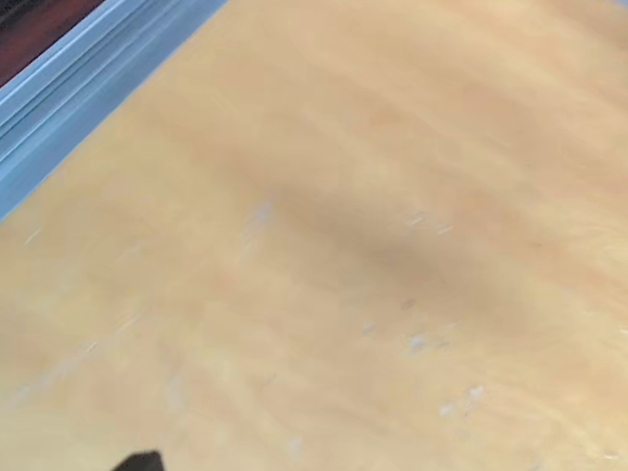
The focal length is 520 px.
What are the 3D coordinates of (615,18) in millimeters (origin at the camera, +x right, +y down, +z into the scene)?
(237, -160, 363)

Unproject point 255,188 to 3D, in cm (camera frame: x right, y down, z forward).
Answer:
(-3.0, -2.5, 29.6)

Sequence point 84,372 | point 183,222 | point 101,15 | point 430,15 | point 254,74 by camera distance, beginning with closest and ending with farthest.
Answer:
point 84,372
point 183,222
point 254,74
point 430,15
point 101,15

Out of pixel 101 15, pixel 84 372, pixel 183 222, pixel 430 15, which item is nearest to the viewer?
pixel 84 372

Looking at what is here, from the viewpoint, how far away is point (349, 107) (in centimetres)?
31.8

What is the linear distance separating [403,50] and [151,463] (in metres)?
0.29

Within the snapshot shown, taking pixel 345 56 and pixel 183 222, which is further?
pixel 345 56

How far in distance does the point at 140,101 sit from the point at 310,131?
3.81 inches

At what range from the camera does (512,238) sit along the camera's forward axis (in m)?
0.29

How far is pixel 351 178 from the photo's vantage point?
0.30 metres

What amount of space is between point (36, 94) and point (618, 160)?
36.8 cm

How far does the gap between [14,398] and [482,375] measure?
212 millimetres

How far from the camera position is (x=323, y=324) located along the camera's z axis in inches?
10.68

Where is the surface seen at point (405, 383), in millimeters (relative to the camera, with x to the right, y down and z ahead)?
(47, 68, 262)

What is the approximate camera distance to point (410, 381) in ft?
0.86

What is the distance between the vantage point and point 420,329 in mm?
271

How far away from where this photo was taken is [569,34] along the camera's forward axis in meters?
0.35

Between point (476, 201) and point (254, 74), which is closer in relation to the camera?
point (476, 201)

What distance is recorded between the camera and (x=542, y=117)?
324 millimetres

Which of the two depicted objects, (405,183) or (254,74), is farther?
(254,74)

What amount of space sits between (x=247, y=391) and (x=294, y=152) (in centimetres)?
12.3

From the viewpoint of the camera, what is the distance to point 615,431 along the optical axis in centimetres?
25.6

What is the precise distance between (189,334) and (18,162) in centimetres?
13.4
